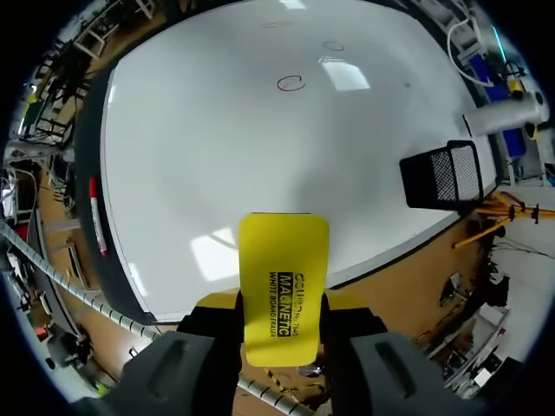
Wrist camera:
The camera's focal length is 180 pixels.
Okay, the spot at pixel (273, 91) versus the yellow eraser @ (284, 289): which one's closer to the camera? yellow eraser @ (284, 289)
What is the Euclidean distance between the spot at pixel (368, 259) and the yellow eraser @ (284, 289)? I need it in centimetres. 17.8
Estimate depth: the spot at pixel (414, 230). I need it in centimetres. 22.0
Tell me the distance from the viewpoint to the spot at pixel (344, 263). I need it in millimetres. 220
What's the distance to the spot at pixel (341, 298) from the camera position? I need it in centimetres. 8.8
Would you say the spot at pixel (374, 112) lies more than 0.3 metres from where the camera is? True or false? false
